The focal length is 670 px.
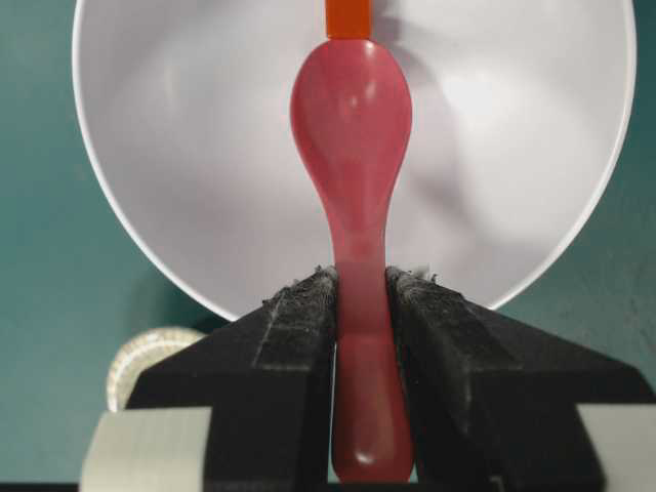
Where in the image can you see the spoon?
(355,132)

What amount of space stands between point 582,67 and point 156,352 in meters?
0.184

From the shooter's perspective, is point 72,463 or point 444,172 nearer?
point 444,172

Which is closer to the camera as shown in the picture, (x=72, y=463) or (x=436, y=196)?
(x=436, y=196)

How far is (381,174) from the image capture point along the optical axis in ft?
0.530

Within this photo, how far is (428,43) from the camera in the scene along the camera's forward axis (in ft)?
0.731

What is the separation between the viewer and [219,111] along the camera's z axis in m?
0.230

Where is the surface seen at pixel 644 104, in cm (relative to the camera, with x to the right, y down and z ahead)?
(11.1, -5.3, 23.0)

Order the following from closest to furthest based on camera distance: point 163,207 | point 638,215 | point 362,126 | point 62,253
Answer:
1. point 362,126
2. point 163,207
3. point 638,215
4. point 62,253

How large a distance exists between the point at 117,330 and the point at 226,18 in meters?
0.143

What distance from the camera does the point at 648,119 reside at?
231 millimetres

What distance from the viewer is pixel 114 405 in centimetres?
27.0

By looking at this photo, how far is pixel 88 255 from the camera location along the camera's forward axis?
28.1cm

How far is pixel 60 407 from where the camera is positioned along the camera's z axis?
1.007 ft

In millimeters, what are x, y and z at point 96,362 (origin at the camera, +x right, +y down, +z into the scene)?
(-101, 47, 297)

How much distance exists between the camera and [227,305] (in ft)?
0.685

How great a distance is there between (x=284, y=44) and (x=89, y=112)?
0.071 m

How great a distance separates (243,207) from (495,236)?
8.6 centimetres
